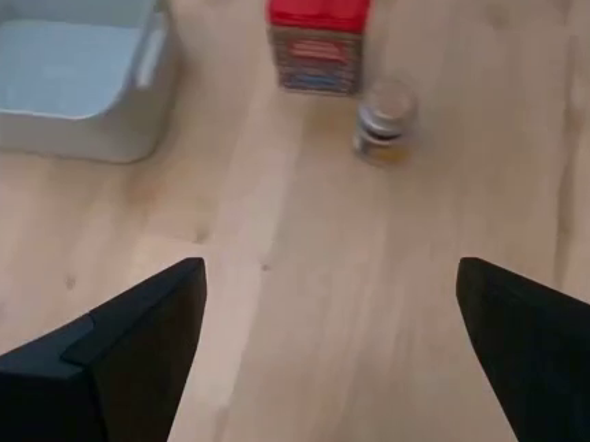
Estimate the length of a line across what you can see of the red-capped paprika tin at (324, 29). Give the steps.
Actual size ≈ 6.1 cm
Opposite edges: (268, 24), (364, 33)
Size in the image = √((364 − 268)² + (33 − 24)²) = 96 px
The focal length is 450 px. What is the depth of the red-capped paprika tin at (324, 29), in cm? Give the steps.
Distance = focal length × actual size / size in the image = 450 × 6.1 / 96 = 28.6 cm
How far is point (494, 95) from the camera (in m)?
0.336
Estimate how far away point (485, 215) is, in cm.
30.6
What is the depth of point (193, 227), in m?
0.318
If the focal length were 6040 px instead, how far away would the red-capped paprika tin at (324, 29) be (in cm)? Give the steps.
Distance = focal length × actual size / size in the image = 6040 × 6.1 / 96 = 383.8 cm
